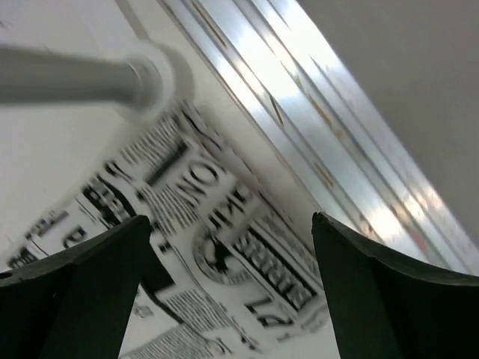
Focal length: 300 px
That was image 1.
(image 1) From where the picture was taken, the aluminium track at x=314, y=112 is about 8.9 inches away.
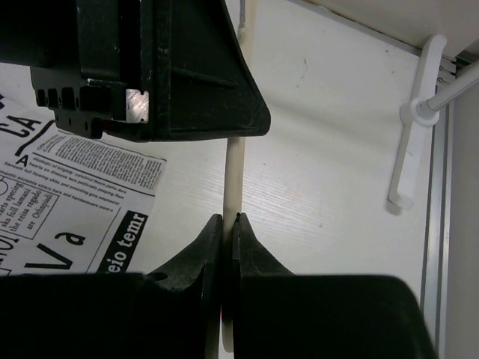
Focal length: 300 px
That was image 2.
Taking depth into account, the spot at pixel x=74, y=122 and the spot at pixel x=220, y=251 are 2.7 inches apart.
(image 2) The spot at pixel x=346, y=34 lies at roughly 21.8 inches from the camera.
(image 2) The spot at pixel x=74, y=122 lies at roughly 4.2 inches from the camera.
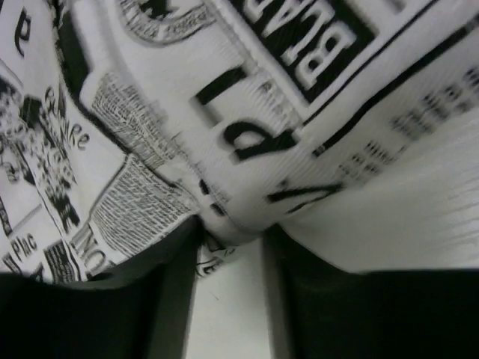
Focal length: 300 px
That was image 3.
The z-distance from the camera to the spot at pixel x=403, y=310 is 1.2 inches.
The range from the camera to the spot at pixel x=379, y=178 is 4.8 inches.
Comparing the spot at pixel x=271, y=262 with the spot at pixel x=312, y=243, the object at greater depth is the spot at pixel x=312, y=243.
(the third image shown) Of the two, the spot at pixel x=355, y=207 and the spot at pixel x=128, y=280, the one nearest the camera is the spot at pixel x=128, y=280.
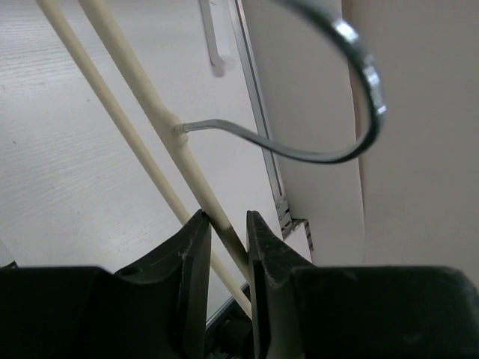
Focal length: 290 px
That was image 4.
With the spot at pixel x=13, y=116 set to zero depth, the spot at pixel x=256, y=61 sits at 11.8 inches.
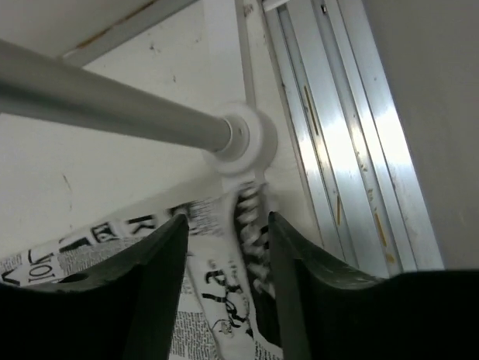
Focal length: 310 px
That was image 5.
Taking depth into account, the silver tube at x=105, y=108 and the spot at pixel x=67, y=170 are 10.7 inches apart.
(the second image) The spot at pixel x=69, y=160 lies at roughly 14.2 inches from the camera.
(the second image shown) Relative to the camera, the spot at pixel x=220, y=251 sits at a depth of 3.7 inches.
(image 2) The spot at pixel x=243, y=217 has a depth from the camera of 5.3 inches.
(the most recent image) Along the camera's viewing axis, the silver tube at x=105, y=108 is 4.8 inches out.
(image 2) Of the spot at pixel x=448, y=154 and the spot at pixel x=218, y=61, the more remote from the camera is the spot at pixel x=448, y=154.
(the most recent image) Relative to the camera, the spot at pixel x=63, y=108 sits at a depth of 4.4 inches.
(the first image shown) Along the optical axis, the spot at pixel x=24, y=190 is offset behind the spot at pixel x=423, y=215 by 1.8 inches.
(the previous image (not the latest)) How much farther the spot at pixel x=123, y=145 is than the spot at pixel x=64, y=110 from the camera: 2.0 inches.
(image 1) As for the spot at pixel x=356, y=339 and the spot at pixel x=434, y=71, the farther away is the spot at pixel x=434, y=71.
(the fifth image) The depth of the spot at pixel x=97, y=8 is 12.4 inches.
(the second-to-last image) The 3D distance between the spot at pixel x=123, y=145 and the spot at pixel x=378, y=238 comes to 22.6 inches.
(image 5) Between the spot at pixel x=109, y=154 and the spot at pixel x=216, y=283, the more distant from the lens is the spot at pixel x=109, y=154.
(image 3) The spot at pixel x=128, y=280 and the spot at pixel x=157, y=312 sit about 0.5 inches from each other.
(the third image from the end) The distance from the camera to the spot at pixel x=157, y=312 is 2.9 inches.
